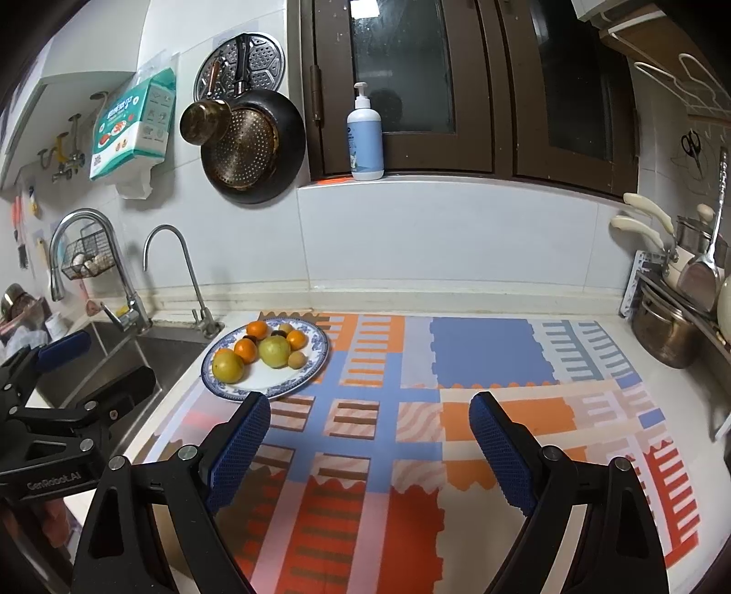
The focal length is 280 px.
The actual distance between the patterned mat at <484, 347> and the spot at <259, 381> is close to 36cm.
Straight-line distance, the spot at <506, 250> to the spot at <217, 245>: 60cm.
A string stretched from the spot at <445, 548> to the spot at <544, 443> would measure 17cm.
